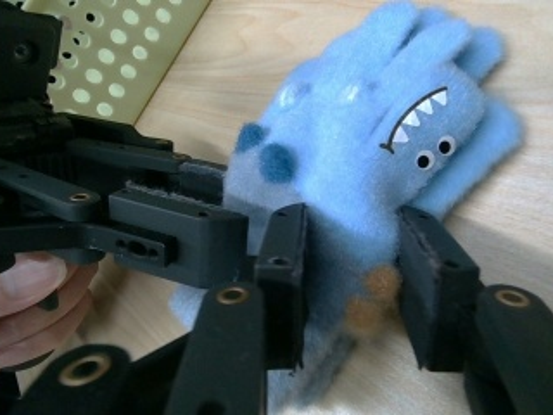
[request] Camera distance of the surface at (228, 293)? Use centimeters. Roughly is fine.
[reply] 7 cm
[request] Kindly provide the distance between the surface at (113, 101) and the surface at (358, 294). Use centimeters. Roughly is fine.
[reply] 23 cm
[request] If I'm looking through this camera, how far away is the surface at (113, 101)? Use centimeters. Roughly is fine.
[reply] 26 cm
[request] Which is nearer to us in this shot, the surface at (273, 21) or the surface at (325, 114)?
[reply] The surface at (325, 114)
[request] So which is further, the surface at (18, 203) or the surface at (425, 332)?
[reply] The surface at (18, 203)
[request] please estimate depth for the surface at (358, 294)
Use centimeters. Roughly is fine.
[reply] 10 cm
[request] What's the spatial distance between the surface at (273, 21) and the surface at (228, 293)? Use centimeters. Roughly is fine.
[reply] 19 cm
